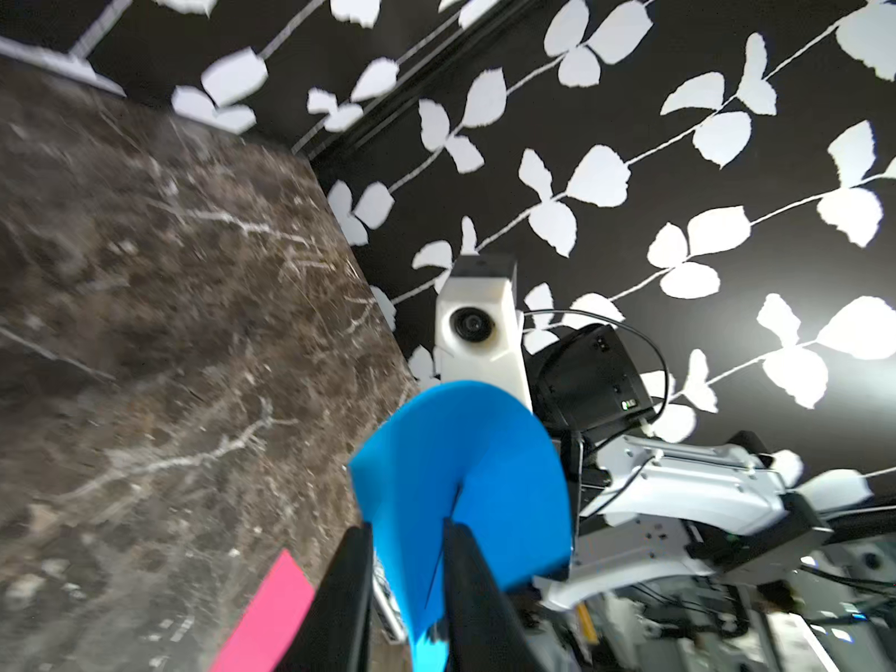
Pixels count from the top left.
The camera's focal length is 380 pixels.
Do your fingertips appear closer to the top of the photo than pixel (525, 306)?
no
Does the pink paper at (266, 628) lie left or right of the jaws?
left
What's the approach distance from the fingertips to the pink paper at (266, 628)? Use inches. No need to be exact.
4
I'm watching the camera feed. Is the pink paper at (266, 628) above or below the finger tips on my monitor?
below
